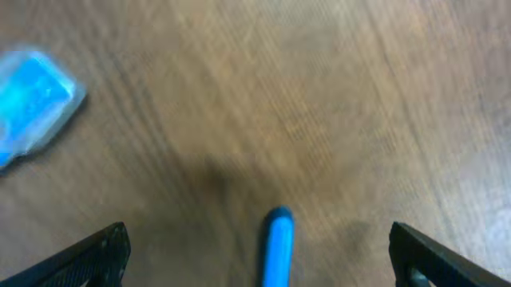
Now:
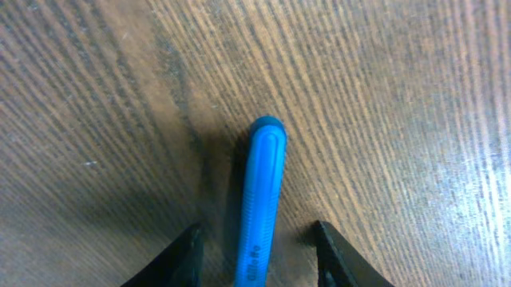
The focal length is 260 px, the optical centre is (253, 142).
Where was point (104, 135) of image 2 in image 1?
[167, 219]
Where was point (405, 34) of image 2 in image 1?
[368, 156]
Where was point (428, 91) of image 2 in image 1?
[389, 188]
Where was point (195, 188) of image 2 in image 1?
[229, 252]
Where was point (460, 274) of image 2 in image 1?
out of view
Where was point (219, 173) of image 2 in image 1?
[246, 242]
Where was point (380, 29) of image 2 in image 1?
[351, 153]
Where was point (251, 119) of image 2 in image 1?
[268, 208]
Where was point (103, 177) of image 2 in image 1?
[164, 245]
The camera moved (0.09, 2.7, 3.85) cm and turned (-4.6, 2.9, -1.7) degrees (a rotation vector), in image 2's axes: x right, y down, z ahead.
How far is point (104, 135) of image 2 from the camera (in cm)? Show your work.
Match in image 1: (167, 219)
Lens distortion: small
Without the rotation = (167, 219) rotated by (4.6, -2.9, 1.7) degrees = (152, 195)
Shift in y = 195 - 135 = 60 px
Pixels from centre = 195 - 142 = 53 px
Depth = (focal length · move down - pixels from centre · move ahead) / shift = (260 · 2.7 - 53 · 3.85) / 60 = (702 - 204.05) / 60 = 497.95 / 60 = 8.3 cm
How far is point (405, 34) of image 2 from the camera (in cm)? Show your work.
Match in image 1: (368, 156)
Lens distortion: small
Without the rotation = (368, 156) rotated by (4.6, -2.9, 1.7) degrees = (352, 138)
Shift in y = 138 - 34 = 104 px
Pixels from centre = 138 - 142 = -4 px
Depth = (focal length · move down - pixels from centre · move ahead) / shift = (260 · 2.7 - (-4) · 3.85) / 104 = (702 - (-15.4)) / 104 = 717.4 / 104 = 6.9 cm
